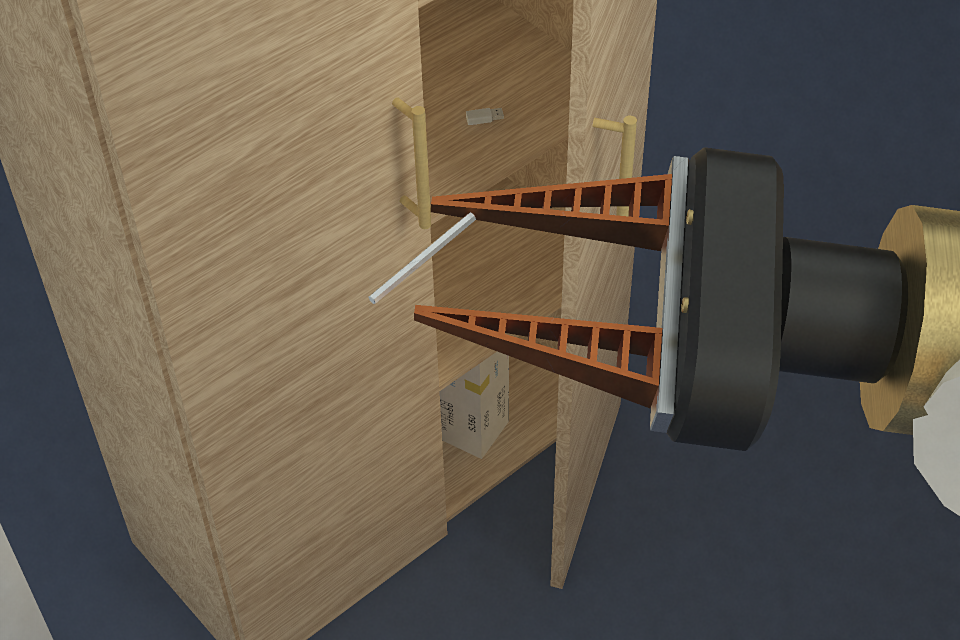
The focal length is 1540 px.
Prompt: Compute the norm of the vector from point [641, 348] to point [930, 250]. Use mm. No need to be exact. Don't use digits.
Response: Ninety-eight millimetres.

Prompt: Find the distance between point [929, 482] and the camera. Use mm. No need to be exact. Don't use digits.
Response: Five hundred twenty millimetres.

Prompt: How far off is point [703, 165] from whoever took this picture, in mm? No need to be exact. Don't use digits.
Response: Five hundred seventeen millimetres.

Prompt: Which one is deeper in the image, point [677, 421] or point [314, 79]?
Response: Point [314, 79].

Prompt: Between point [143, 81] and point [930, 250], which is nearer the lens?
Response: Point [930, 250].

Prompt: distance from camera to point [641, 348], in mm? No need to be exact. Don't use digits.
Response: Five hundred thirteen millimetres.

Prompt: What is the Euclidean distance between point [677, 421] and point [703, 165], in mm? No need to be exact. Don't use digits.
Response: Eighty-eight millimetres.

